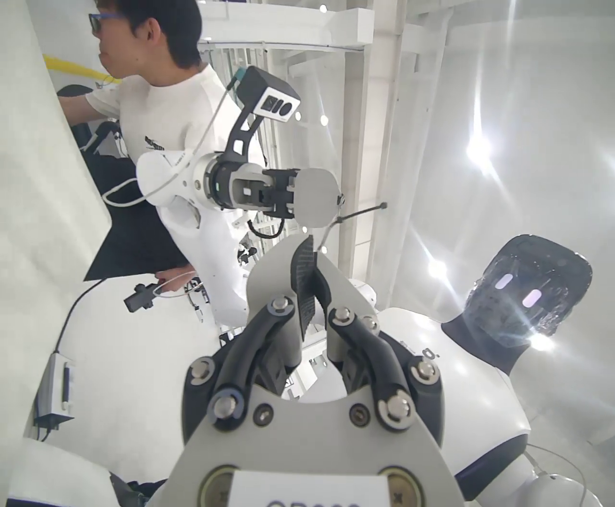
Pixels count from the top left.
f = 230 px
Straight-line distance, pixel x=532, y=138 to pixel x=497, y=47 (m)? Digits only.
1.175
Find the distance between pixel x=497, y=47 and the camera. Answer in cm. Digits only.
237.6
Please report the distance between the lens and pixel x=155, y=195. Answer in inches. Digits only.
11.6
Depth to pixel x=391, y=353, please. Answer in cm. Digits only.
7.5
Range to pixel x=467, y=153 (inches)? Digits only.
119.8
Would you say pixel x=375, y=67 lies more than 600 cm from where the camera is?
No
